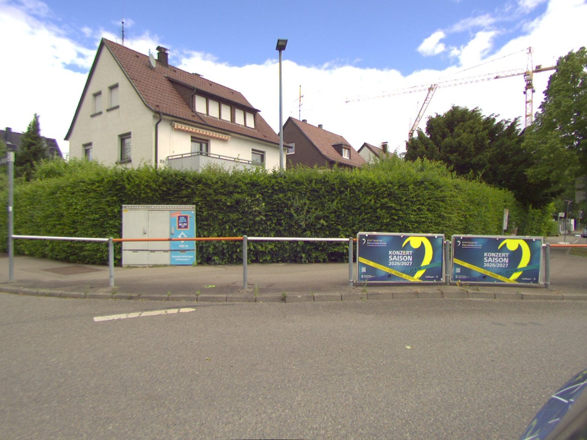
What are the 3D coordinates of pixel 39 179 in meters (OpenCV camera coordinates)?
(-8.94, -1.35, 12.26)

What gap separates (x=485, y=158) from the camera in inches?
786

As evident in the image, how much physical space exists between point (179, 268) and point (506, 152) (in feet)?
58.7

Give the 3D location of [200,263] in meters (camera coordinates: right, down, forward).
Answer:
(-2.63, 1.18, 10.17)

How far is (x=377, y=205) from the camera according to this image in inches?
419

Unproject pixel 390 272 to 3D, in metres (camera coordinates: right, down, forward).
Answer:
(1.89, 1.00, 7.31)

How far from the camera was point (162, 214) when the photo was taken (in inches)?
387

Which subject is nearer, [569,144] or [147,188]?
[147,188]

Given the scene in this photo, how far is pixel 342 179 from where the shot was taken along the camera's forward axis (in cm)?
1061

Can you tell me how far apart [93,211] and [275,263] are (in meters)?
5.21

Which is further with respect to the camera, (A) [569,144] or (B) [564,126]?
(A) [569,144]

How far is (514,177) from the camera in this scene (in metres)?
19.4

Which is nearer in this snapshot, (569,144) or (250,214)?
(250,214)

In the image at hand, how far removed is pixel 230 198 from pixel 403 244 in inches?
197

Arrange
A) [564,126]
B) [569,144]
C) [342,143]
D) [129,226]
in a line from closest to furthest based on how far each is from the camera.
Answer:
[129,226], [564,126], [569,144], [342,143]

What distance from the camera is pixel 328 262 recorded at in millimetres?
10236

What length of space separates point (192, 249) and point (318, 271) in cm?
363

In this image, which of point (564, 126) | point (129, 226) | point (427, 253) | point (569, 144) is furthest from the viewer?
point (569, 144)

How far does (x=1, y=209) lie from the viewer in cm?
1319

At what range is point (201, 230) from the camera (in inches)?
398

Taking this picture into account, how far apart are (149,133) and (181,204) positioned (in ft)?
29.6

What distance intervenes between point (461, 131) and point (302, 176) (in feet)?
45.6

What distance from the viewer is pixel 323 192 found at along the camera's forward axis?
1040cm
